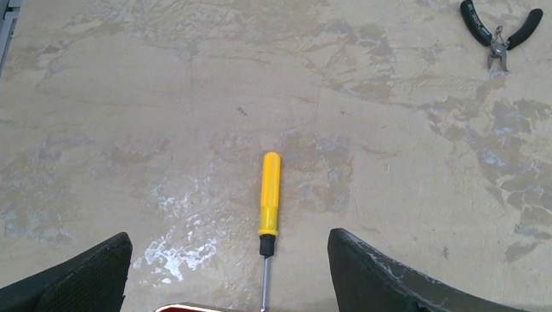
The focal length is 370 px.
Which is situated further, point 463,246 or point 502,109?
point 502,109

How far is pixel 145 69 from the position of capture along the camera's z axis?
0.408 metres

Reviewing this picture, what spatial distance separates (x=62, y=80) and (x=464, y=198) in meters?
0.443

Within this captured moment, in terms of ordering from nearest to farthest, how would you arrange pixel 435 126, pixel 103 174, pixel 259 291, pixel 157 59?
pixel 259 291 < pixel 103 174 < pixel 435 126 < pixel 157 59

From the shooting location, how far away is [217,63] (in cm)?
41.1

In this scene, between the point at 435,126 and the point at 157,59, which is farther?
the point at 157,59

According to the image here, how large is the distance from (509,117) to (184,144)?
13.13 inches

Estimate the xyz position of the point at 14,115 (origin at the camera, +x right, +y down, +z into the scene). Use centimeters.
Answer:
(-29.0, -4.5, 38.5)

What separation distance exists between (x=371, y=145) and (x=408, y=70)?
10.1cm

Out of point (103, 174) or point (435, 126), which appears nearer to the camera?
point (103, 174)

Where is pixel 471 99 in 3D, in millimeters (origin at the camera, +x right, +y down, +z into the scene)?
(203, -58, 397)

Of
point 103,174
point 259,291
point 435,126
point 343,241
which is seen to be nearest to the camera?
point 343,241

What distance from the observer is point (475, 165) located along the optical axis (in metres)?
0.370

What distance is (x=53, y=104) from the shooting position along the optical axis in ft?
1.283

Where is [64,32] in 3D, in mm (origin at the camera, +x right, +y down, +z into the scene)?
(-254, -148, 427)

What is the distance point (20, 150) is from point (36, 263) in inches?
4.90

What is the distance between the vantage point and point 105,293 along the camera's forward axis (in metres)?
0.112

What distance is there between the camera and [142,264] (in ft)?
1.079

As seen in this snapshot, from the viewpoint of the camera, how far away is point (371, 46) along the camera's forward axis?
1.383 feet

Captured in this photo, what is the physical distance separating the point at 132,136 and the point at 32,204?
0.120 m

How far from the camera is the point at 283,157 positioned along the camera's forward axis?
37.1cm

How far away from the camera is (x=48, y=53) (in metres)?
0.416

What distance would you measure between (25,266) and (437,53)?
477mm
